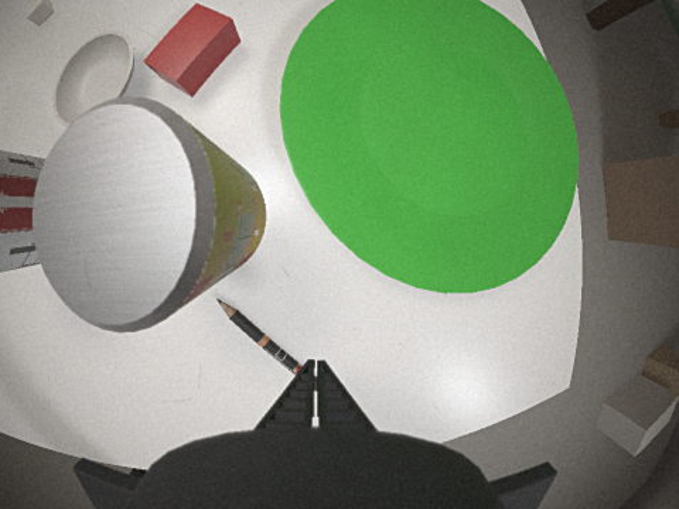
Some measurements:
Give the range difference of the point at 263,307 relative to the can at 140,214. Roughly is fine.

That's about 0.12 meters.

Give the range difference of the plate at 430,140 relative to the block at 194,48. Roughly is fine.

That's about 0.05 meters.

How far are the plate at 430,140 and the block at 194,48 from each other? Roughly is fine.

Approximately 0.16 meters.

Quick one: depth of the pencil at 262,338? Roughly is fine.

0.18 meters.

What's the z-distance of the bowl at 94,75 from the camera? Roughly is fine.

Somewhere near 0.15 meters.

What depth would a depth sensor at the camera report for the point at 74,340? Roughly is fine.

Somewhere near 0.17 meters.

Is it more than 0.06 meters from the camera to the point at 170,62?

Yes.

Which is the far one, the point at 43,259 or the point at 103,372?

The point at 103,372 is further.

